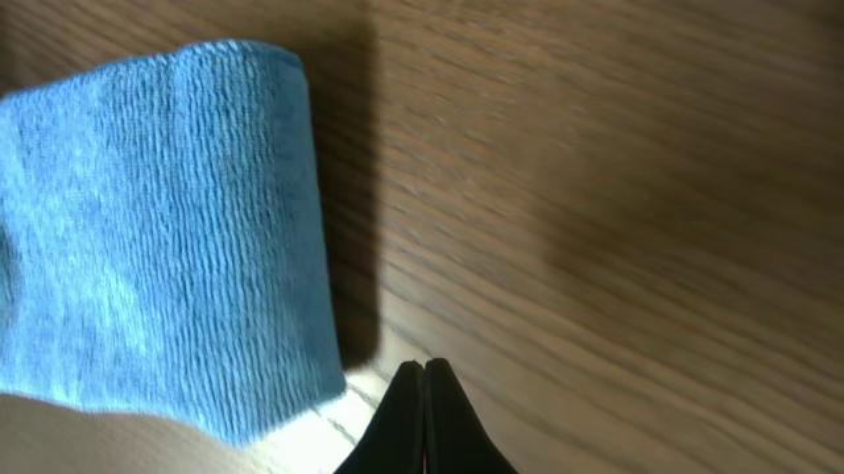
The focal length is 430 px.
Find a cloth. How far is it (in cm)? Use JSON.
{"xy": [168, 323], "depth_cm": 13.1}
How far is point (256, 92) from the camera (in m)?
0.122
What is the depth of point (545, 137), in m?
0.141
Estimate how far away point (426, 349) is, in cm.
15.6
